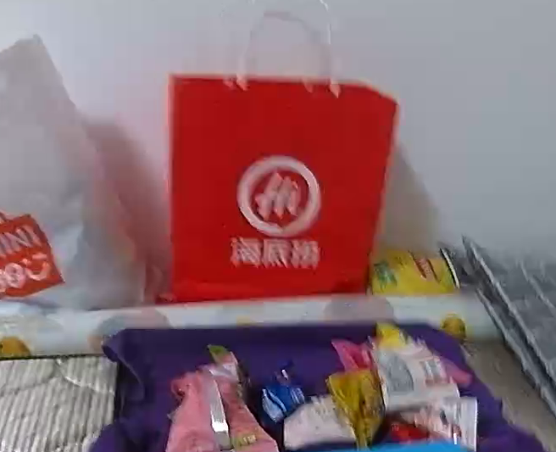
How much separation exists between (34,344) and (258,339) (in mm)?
233

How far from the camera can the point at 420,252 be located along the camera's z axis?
74.1 cm

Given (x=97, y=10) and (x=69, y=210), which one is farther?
(x=97, y=10)

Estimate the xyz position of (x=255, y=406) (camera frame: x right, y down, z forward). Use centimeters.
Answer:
(-2.0, 15.6, 43.4)

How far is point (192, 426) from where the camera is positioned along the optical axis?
33.4 cm

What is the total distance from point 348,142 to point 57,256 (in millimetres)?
317

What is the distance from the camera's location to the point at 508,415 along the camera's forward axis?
469 mm

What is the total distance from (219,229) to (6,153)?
23.7 centimetres

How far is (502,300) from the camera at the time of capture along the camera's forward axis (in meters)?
0.57

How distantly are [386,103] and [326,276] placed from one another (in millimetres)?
207

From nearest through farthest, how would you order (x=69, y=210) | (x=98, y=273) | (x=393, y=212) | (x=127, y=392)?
1. (x=127, y=392)
2. (x=69, y=210)
3. (x=98, y=273)
4. (x=393, y=212)

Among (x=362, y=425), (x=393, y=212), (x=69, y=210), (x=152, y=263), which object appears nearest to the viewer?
(x=362, y=425)

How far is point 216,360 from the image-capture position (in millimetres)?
408

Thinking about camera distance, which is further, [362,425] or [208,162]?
[208,162]

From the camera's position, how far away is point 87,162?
49.9 centimetres

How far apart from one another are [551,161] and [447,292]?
0.950 feet

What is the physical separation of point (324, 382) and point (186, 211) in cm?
22.6

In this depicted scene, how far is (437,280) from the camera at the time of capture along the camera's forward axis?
66.4 centimetres

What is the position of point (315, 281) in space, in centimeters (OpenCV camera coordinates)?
(4.3, 6.3, 59.4)

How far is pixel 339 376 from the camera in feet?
1.38

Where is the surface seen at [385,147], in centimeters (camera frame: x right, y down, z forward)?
(11.2, -8.6, 54.5)

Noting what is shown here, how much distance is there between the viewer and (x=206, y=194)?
54.2 centimetres
